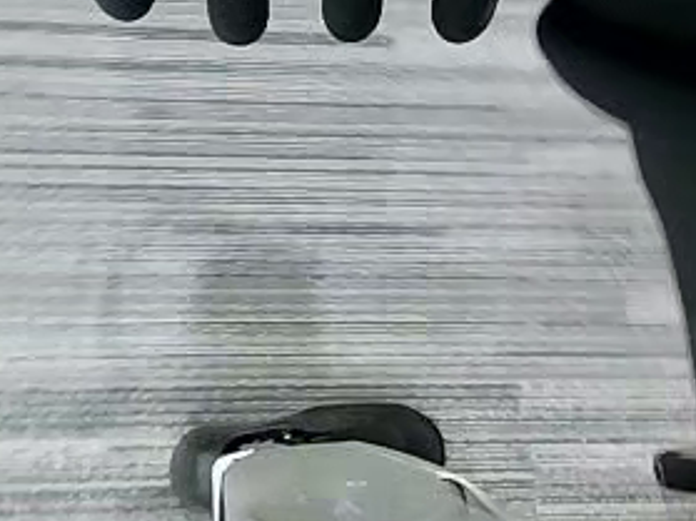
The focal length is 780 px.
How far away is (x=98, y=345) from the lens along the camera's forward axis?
0.534 meters

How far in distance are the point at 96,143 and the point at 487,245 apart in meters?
0.299

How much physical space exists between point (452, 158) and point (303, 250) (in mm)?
135

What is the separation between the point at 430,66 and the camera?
0.601m

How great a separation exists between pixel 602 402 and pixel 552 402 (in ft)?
0.117

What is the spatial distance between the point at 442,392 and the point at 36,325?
0.287 m

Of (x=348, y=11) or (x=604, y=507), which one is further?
(x=604, y=507)

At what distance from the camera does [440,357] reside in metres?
0.569

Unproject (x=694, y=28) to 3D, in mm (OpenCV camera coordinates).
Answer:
(24, -16, 54)

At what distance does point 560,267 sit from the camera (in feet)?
1.940

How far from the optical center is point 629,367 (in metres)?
0.586

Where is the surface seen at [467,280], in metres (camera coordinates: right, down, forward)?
(0.086, 0.013, 0.580)

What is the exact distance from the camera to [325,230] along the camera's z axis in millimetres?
570

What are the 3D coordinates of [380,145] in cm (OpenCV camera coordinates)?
(2.4, -8.7, 58.6)

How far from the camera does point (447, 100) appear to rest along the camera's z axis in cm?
59.9

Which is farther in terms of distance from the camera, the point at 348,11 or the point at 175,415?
the point at 175,415

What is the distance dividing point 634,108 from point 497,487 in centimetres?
53.6

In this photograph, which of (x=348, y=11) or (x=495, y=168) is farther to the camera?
(x=495, y=168)

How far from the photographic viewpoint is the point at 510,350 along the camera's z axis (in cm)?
57.7

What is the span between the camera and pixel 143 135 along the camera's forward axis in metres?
0.560

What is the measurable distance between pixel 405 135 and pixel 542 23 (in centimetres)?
52.8
